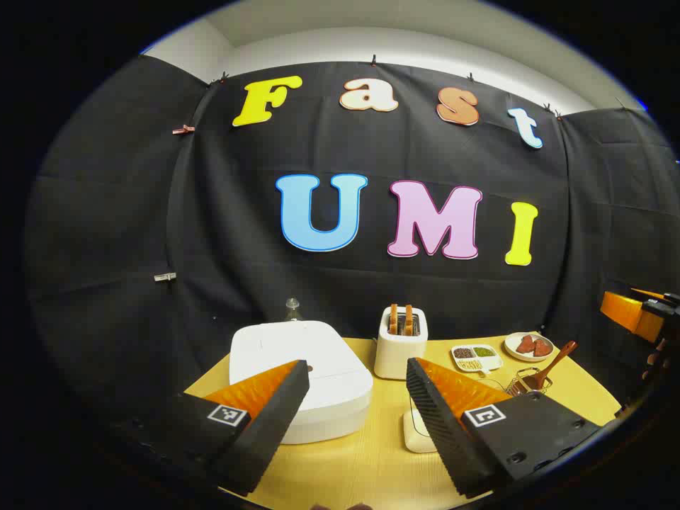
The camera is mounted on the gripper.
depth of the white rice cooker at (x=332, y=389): 274 millimeters
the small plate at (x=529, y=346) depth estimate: 516 millimeters
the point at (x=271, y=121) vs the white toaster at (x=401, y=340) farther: the point at (x=271, y=121)
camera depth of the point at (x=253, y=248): 800 millimeters
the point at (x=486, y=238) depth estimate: 714 millimeters
